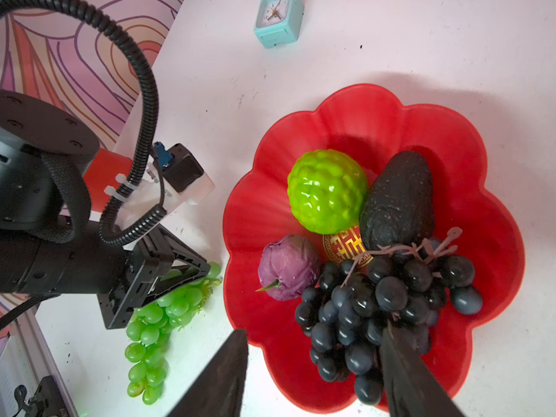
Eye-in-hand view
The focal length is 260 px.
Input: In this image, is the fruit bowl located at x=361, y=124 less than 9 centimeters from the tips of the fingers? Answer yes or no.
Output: No.
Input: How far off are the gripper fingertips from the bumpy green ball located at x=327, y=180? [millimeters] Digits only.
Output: 147
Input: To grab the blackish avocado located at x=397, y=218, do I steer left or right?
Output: right
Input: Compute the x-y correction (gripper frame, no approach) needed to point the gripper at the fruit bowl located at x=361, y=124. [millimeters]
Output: right by 43 and up by 28
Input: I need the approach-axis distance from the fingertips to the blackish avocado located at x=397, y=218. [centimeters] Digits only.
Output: 11.1
